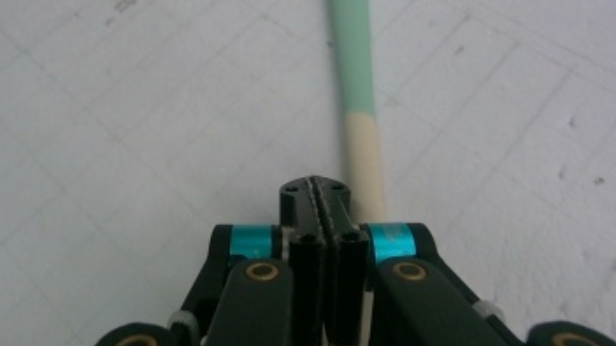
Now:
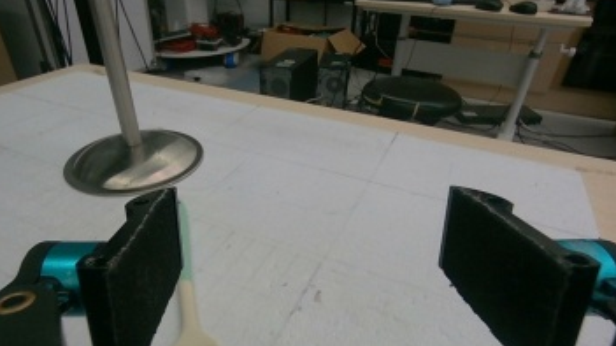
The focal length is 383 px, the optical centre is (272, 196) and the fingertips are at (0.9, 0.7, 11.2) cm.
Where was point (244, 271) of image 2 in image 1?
[500, 122]
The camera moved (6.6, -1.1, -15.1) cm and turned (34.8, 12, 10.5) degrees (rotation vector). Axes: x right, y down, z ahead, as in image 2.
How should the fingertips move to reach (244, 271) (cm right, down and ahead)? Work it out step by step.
Match in image 1: (500, 122)
Lens distortion: small
With the camera's turn undone = (500, 122) rotated by (-34.8, -12, -10.5) degrees = (413, 327)
Shift in x = 413 - 244 = 169 px
Pixels from centre = 413 - 272 = 141 px
Depth = (focal length * move right - pixels from centre * move ahead) / shift = (383 * 6.6 - 141 * (-15.1)) / 169 = (2527.8 - (-2129.1)) / 169 = 4656.9 / 169 = 27.6 cm
Right of the camera = (x - centre x) * depth / focal length = (244 - 272) * 27.6 / 383 = -2.0 cm
Down from the camera = (y - centre y) * depth / focal length = (271 - 196) * 27.6 / 383 = 5.4 cm
From the fingertips = (right, down, depth) - fingertips = (-2.0, 5.4, 27.6) - (0.9, 0.7, 11.2) = (-2.9, 4.7, 16.4) cm
Between the fingers? no
